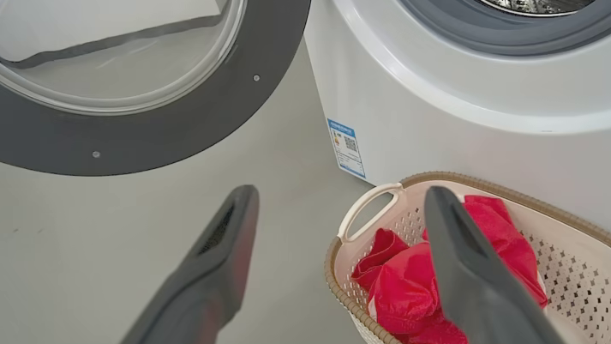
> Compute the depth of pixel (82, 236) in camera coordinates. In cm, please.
About 82.5 cm from the camera.
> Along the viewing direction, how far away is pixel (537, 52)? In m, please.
About 0.378 m.
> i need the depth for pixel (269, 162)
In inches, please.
34.1 in or so.
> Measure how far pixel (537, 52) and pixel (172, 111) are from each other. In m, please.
I'd say 0.387 m.
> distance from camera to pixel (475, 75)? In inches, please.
It's about 17.6 in away.
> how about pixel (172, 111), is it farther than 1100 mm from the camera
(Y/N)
N.
